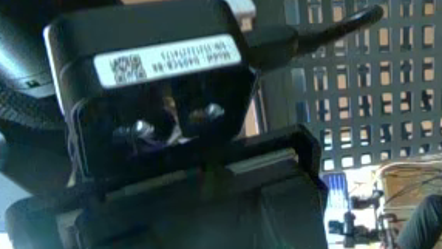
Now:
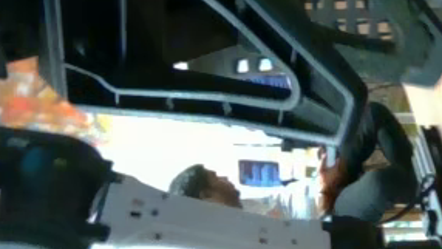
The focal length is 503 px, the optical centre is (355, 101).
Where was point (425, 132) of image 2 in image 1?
out of view
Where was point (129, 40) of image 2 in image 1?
moved
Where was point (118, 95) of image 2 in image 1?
moved
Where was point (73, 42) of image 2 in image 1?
moved
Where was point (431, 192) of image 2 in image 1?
out of view
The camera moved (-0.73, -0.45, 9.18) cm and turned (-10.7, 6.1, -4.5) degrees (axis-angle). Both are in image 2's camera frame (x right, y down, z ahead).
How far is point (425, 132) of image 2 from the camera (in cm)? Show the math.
Match in image 1: out of view, so can't triangulate
Estimated depth ≈ 65.4 cm
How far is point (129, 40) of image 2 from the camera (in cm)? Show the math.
Match in image 1: it moved, so can't triangulate
Estimated depth ≈ 12.2 cm
